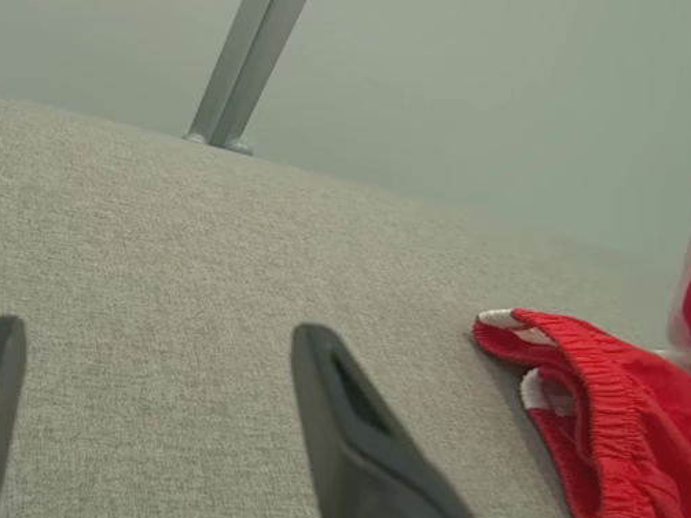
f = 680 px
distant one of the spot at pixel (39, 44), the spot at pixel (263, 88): The spot at pixel (263, 88)
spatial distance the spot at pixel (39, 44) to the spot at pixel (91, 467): 20.5 inches
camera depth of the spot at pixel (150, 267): 11.1 inches
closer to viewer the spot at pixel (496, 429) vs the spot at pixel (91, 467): The spot at pixel (91, 467)
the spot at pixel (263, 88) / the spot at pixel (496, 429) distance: 20.9 inches
